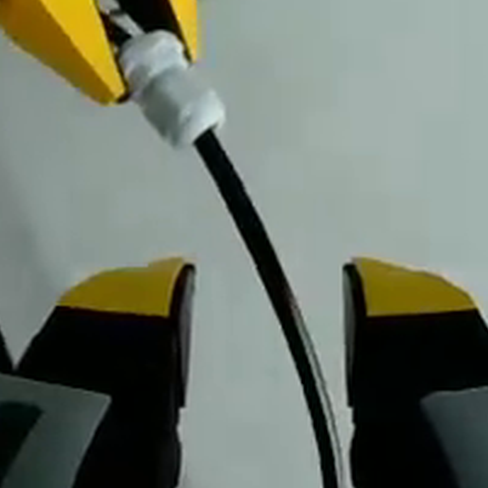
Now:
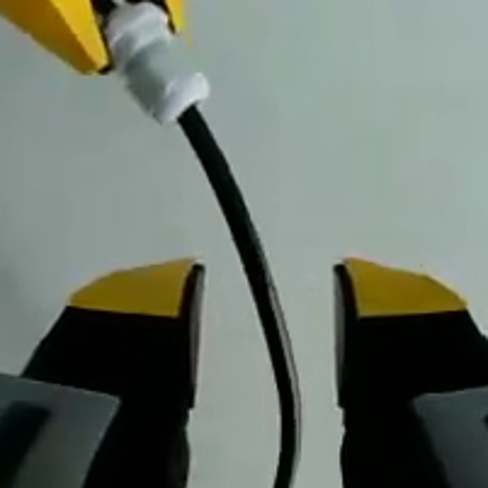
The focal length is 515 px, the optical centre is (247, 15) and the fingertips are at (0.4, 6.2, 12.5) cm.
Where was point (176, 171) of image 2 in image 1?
[200, 180]
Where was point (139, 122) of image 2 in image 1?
[160, 142]
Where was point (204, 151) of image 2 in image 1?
[219, 172]
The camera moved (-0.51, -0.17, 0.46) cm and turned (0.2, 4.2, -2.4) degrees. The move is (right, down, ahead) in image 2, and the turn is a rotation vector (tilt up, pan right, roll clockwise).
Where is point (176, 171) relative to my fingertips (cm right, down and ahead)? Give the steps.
Match in image 1: (200, 180)
Lens distortion: too large to triangulate
Estimated depth ≈ 29.7 cm
Right of the camera ≈ -4.3 cm
Down from the camera ≈ 9.3 cm
Offset = (right, down, depth) - fingertips = (-4.3, 9.3, 29.7) - (0.4, 6.2, 12.5) = (-4.7, 3.1, 17.2) cm
Between the fingers? no
